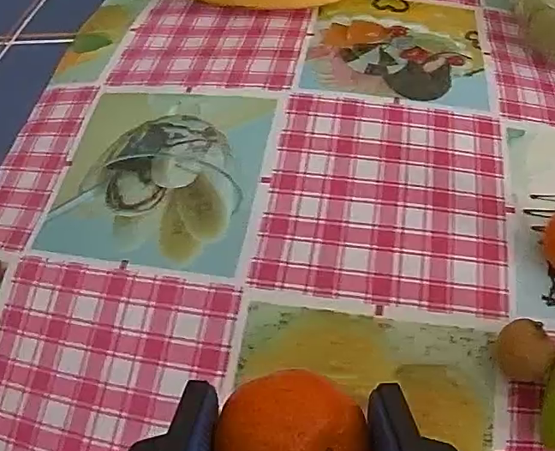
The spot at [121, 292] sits 242 millimetres from the camera.
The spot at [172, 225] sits 261 millimetres from the camera.
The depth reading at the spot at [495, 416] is 199 millimetres.
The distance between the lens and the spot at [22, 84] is 337 millimetres.
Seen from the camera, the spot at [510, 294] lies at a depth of 229 millimetres.
